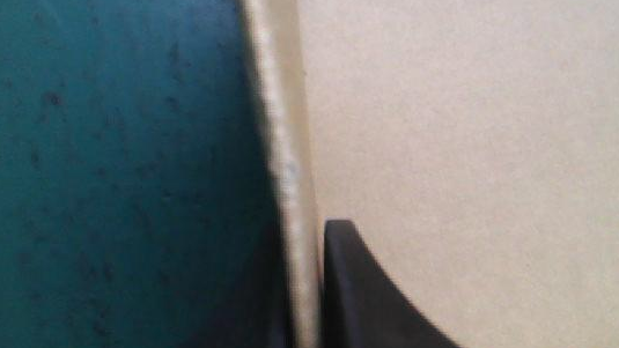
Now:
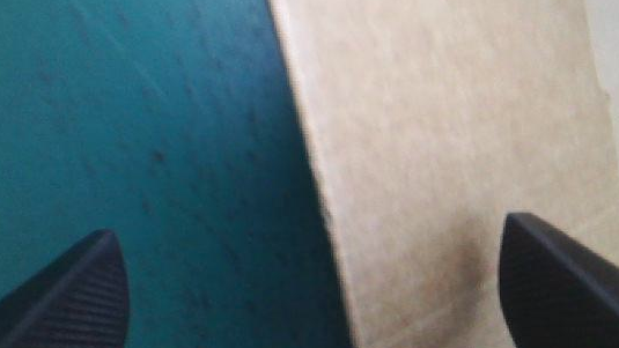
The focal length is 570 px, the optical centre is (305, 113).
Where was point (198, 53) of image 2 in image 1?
out of view
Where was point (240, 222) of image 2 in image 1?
[153, 180]
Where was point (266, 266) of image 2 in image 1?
[182, 232]
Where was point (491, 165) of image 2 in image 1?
moved
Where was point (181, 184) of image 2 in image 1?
[82, 133]
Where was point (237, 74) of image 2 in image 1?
[157, 4]
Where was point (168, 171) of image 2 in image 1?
[66, 117]
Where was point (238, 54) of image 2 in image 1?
out of view
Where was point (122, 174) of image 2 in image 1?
[6, 117]
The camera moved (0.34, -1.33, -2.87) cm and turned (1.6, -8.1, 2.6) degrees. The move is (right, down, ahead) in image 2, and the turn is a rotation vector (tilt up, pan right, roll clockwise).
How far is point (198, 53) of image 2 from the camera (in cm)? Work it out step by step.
In image 1: out of view, so can't triangulate
Depth ≈ 22.0 cm
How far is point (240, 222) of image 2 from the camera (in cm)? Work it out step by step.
In image 1: (153, 180)
Lens distortion: small
Corrected for the turn = (153, 180) rotated by (-1.6, 8.1, -2.6) degrees = (240, 199)
Disparity in y = 199 - 222 = -23 px
Pixels from centre = 199 - 113 = 86 px
Depth = (focal length × move down - pixels from centre × move ahead) / disparity = (570 × (-1.33) - 86 × (-2.87)) / (-23) = (-758.1 - (-246.82)) / (-23) = -511.28 / (-23) = 22.2 cm
